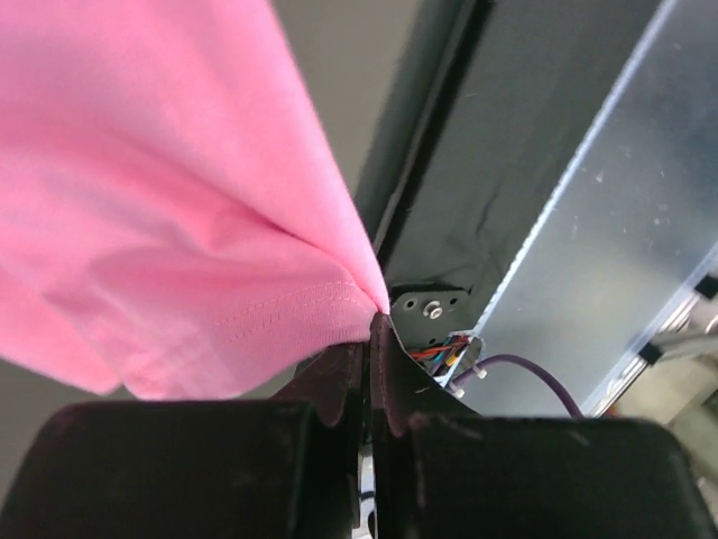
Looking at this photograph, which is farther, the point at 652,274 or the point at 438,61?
the point at 652,274

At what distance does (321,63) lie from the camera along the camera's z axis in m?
0.188

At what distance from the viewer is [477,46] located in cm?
21.7

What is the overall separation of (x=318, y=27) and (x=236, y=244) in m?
0.099

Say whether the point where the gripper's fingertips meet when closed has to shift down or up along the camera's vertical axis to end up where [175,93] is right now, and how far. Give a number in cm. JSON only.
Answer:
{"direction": "up", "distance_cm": 7.3}

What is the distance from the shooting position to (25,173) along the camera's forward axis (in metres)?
0.138

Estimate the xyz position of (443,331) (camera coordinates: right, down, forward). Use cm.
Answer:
(6.3, 4.9, 34.9)

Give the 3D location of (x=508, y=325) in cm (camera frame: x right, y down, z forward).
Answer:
(13.1, 5.0, 39.9)

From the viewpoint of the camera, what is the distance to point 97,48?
0.411 feet

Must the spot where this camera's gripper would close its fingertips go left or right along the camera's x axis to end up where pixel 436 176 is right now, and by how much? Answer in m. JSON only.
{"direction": "right", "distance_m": 0.041}

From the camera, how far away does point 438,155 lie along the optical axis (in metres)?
0.246

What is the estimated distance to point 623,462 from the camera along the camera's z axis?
3.1 centimetres

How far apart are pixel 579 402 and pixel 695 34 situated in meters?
0.511

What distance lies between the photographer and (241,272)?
0.150 meters

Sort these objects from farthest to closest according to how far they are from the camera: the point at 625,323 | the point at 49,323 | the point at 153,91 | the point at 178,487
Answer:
the point at 625,323 → the point at 49,323 → the point at 153,91 → the point at 178,487

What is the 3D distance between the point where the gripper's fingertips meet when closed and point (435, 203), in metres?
0.139

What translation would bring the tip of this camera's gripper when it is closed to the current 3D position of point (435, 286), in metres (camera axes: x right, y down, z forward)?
(0.050, -0.007, 0.167)

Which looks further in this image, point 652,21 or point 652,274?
point 652,274

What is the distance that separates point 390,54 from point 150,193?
4.90 inches

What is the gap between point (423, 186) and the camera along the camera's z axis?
256mm

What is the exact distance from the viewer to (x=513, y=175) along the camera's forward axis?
0.922ft

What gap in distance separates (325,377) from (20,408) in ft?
0.729

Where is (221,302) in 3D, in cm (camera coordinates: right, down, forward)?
(-4.9, 1.1, 15.0)

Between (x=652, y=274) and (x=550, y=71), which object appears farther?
(x=652, y=274)

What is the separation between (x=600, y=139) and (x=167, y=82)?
27.9cm

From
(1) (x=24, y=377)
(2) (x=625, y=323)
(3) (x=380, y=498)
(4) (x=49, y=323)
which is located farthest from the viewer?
(2) (x=625, y=323)

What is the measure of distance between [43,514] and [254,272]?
122 millimetres
